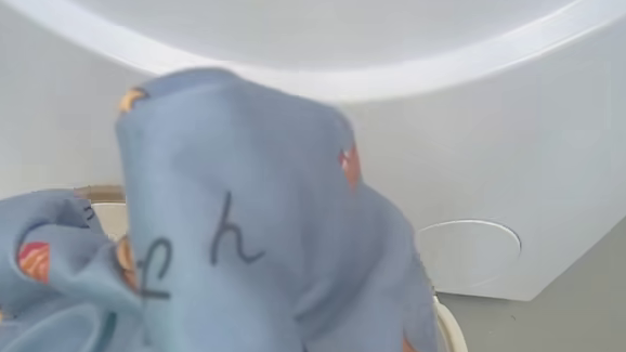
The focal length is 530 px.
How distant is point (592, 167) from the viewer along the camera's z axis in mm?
366

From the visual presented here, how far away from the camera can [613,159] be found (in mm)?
361

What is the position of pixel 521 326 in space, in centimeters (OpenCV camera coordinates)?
(19.0, 14.0, 49.8)

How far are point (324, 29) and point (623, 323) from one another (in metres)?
0.43

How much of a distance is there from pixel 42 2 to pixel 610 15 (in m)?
0.28

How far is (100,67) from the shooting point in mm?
291

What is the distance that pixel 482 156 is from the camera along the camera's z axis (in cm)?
35.7

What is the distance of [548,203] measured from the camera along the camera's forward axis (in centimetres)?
39.4

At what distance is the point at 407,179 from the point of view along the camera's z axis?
0.37m

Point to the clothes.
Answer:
(243, 210)

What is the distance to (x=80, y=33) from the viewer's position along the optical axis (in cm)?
27.9

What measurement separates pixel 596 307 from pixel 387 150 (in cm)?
32.4

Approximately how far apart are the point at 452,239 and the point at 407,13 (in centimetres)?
19.9

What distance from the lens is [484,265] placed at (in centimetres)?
45.8

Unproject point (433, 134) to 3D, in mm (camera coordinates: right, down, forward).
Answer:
(73, -24, 342)
